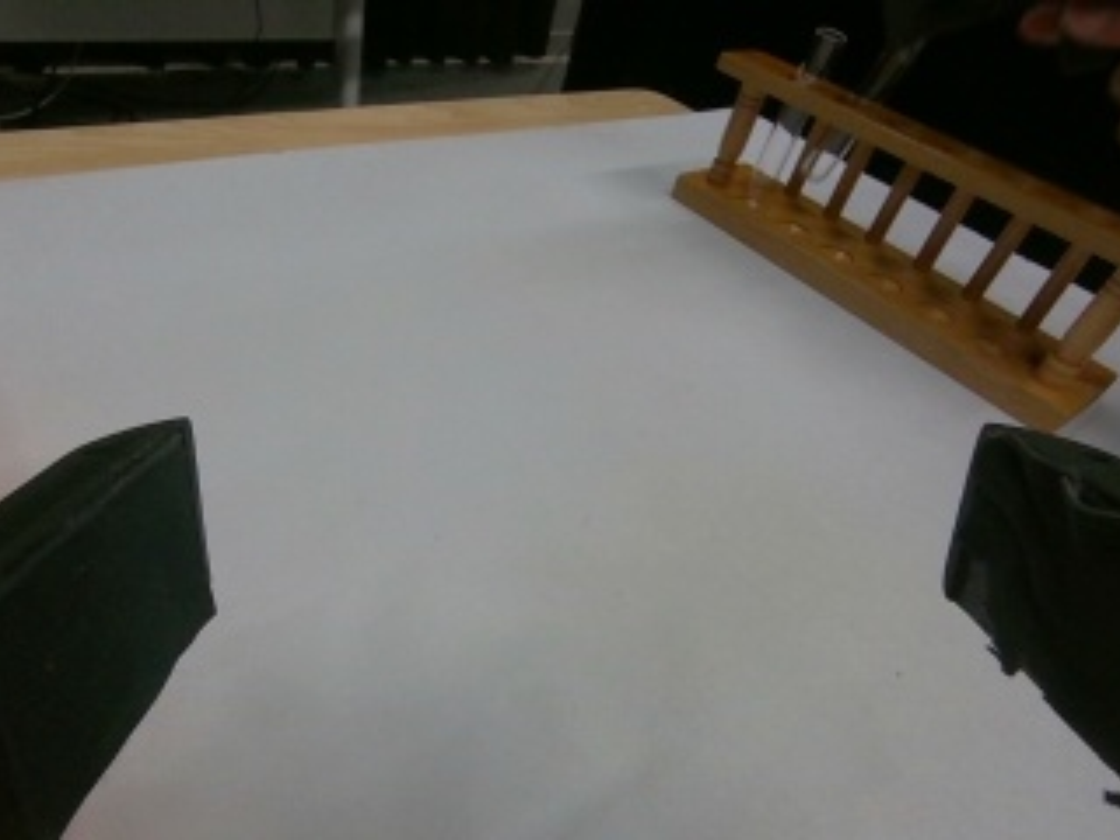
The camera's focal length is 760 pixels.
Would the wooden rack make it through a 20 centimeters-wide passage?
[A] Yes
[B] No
[A]
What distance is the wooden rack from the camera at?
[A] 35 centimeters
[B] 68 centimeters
[A]
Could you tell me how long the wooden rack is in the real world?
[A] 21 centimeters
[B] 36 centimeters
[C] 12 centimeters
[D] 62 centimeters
[A]
